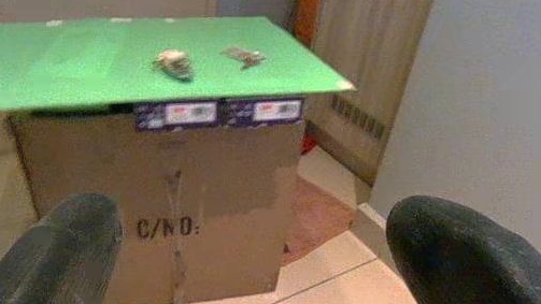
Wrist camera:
1. If the camera turned away from the green board at pixel (x=91, y=62) by mistake, from which edge of the view would the green board at pixel (x=91, y=62) leave, right or left?
Left.
2. To move the green board at pixel (x=91, y=62) toward the middle of the image, do I slide it left or right?
Right.
